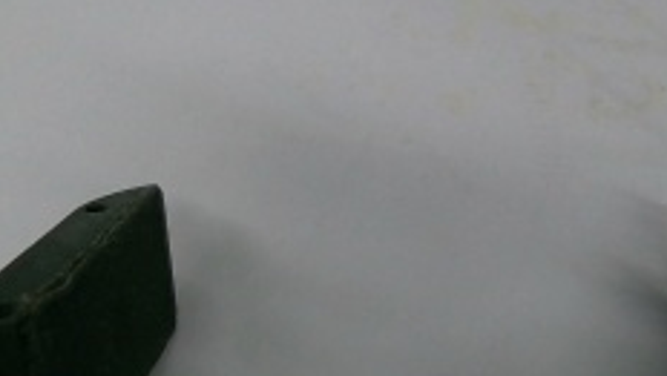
The camera is separated from the point at (260,21) by 132 millimetres.
From the lens, the point at (234,368) is about 99 millimetres away.
The point at (340,188) has a depth from the camera of 113 millimetres.
